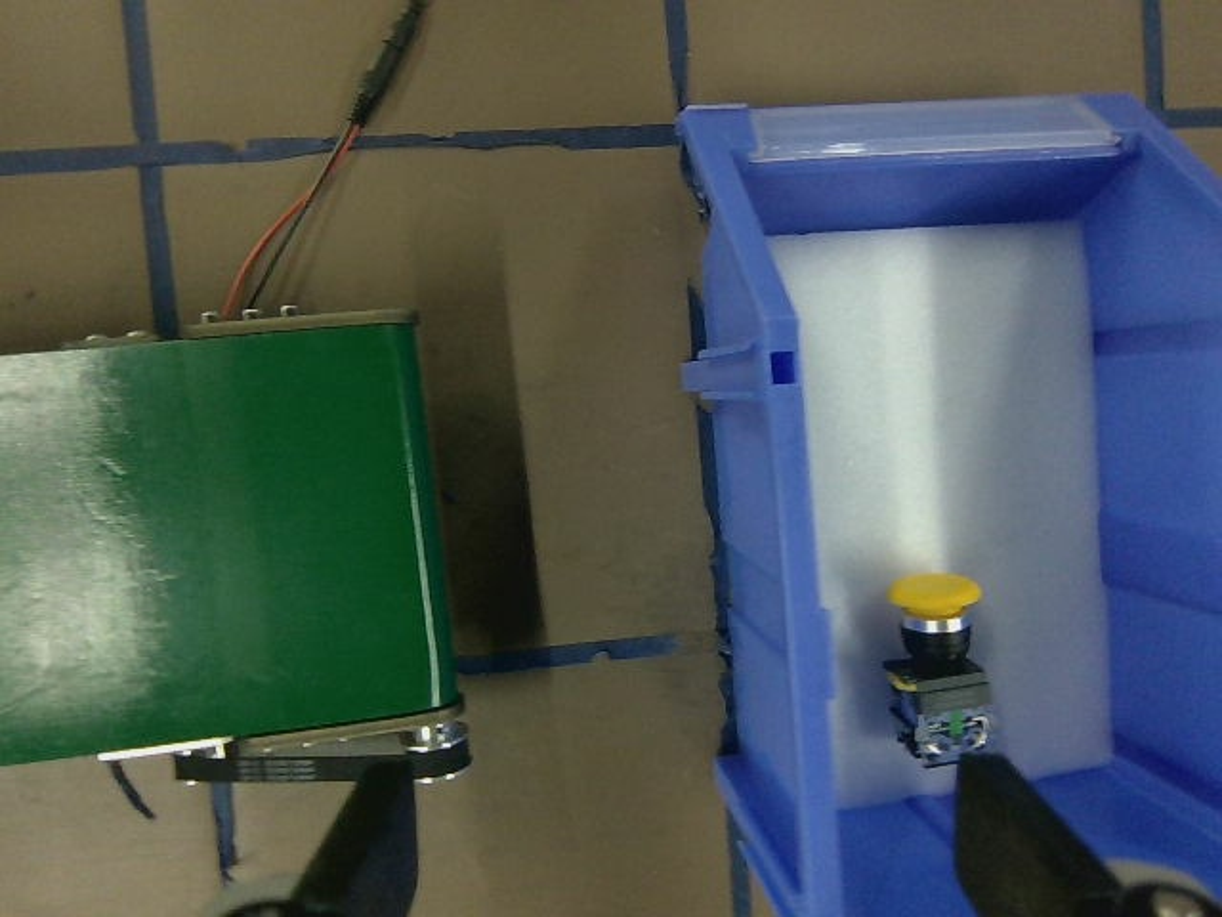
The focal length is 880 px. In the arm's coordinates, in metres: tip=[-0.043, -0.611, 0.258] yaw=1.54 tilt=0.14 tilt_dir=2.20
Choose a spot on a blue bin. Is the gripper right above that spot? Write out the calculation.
Blue bin: at (1089, 161)
Where the gripper would land: (582, 582)
Offset right in the image ≈ 0.217 m
Offset up in the image ≈ 0.182 m
Image right, in the arm's axes = (cos(yaw), sin(yaw)) = (cos(1.54), sin(1.54)) = (0.031, 1.000)
Image up, in the arm's axes = (-sin(yaw), cos(yaw)) = (-1.000, 0.031)
Move = offset right × image right + offset up × image up = 0.217 × (0.031, 1.000) + 0.182 × (-1.000, 0.031) = (-0.175, 0.223) m
Goal = tip + move = (-0.043, -0.611) + (-0.175, 0.223) = (-0.218, -0.388) m
Length of the move = √((-0.175)² + 0.223²) = 0.283 m
Lined up (within 0.02 m)? 0.283 ≥ 0.02, so no
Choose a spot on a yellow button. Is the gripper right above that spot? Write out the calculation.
Yellow button: at (930, 597)
Where the gripper would land: (582, 582)
Offset right in the image ≈ 0.148 m
Offset up in the image ≈ -0.005 m
Image right, in the arm's axes = (cos(yaw), sin(yaw)) = (cos(1.54), sin(1.54)) = (0.031, 1.000)
Image up, in the arm's axes = (-sin(yaw), cos(yaw)) = (-1.000, 0.031)
Move = offset right × image right + offset up × image up = 0.148 × (0.031, 1.000) + (-0.005) × (-1.000, 0.031) = (0.010, 0.148) m
Goal = tip + move = (-0.043, -0.611) + (0.010, 0.148) = (-0.033, -0.463) m
Length of the move = √(0.010² + 0.148²) = 0.148 m
Lined up (within 0.02 m)? 0.148 ≥ 0.02, so no
